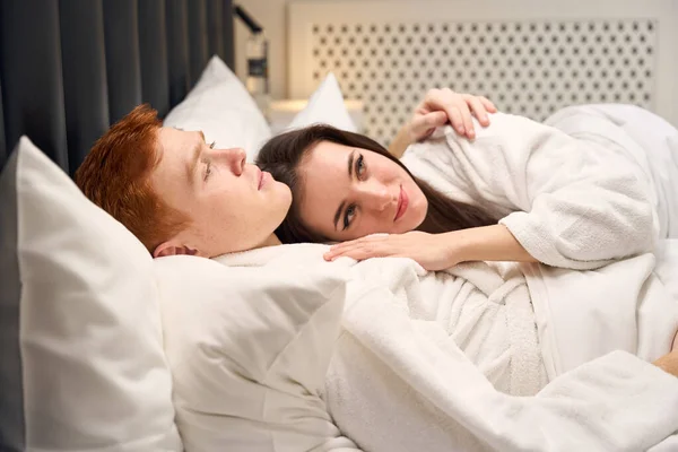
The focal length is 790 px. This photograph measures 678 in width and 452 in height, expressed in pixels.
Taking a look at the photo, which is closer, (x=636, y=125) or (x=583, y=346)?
(x=583, y=346)

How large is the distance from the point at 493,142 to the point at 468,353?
0.50 metres

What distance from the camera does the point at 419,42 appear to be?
302 cm

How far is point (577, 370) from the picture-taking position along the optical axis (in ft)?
3.58

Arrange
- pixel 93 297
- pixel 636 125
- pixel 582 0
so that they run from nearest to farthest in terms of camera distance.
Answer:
pixel 93 297
pixel 636 125
pixel 582 0

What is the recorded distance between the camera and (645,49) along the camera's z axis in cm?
297

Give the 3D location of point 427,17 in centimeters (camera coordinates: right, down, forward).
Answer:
(34, -79, 301)

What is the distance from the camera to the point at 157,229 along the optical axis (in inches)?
46.9

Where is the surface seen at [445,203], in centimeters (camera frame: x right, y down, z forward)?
(21, -4, 158)

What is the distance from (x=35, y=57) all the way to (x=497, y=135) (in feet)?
2.79

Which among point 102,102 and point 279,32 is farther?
point 279,32

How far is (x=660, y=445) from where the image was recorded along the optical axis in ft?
3.24

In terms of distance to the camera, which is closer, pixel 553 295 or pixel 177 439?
pixel 177 439

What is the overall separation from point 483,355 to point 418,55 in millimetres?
2001

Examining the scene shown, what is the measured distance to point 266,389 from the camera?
92cm

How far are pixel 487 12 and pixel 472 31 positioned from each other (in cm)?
9

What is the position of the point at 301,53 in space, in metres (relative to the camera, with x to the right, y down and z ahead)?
(-0.15, -0.66, 3.06)

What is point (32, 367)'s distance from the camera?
2.65 feet

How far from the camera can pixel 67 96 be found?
141cm

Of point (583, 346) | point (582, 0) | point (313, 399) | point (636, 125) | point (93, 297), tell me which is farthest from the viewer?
point (582, 0)

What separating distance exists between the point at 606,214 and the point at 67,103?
958 millimetres

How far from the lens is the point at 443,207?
1583mm

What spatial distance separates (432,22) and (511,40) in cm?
31
